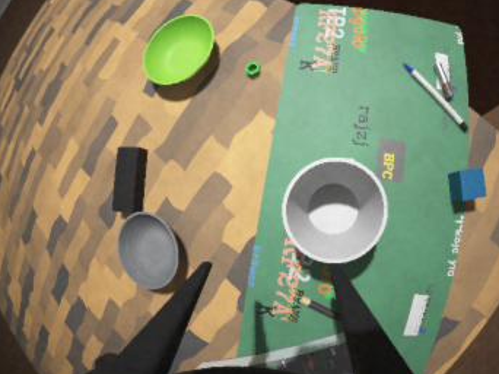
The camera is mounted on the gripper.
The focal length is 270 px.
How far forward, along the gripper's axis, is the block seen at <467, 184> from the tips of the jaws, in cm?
8.2 cm.
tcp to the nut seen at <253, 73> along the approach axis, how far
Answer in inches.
7.2 in.
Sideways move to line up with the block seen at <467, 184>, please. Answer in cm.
Right by 19.5 cm.
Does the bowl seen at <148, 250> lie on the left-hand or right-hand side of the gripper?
Left.
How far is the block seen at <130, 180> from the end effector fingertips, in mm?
238 mm.
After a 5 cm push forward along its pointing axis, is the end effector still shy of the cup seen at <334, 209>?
Yes.
